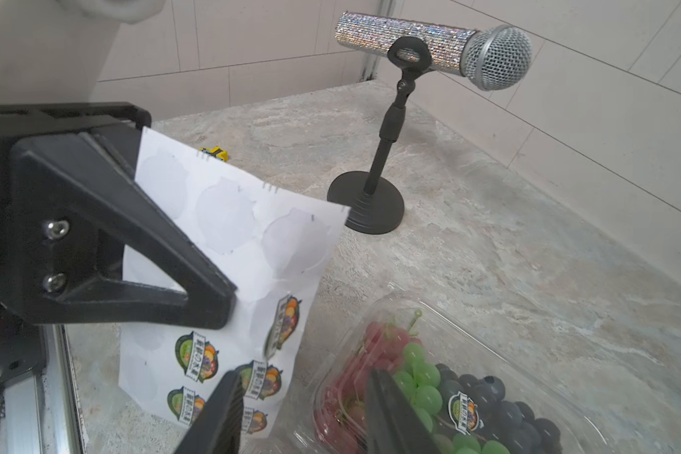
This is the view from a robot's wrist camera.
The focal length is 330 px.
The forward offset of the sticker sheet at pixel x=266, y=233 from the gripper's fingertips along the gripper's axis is 0.9 inches.
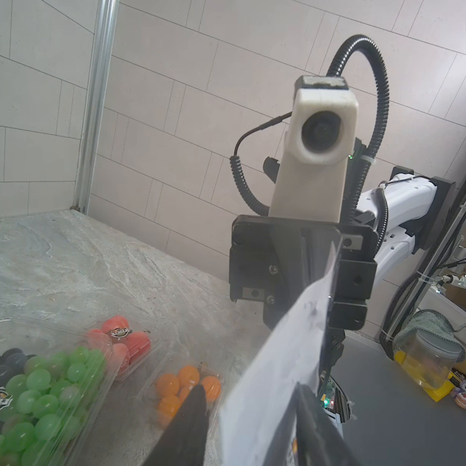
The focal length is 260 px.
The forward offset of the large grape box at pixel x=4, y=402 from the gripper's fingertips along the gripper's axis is 2.9 inches.
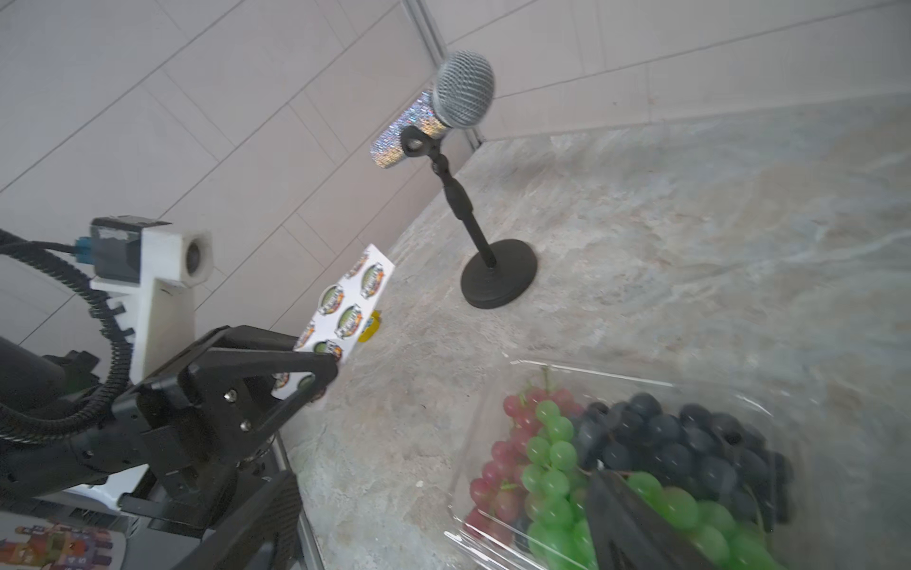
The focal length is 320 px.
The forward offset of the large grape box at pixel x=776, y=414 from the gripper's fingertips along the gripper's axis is 4.5 inches.
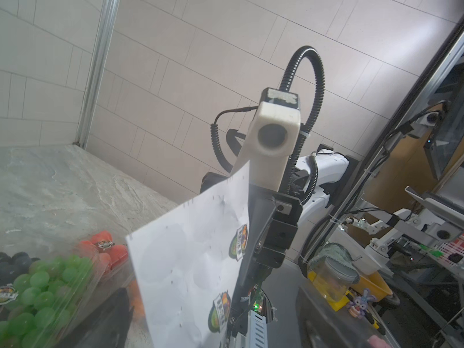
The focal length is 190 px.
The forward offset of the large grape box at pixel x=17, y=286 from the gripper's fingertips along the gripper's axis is 3.4 inches.
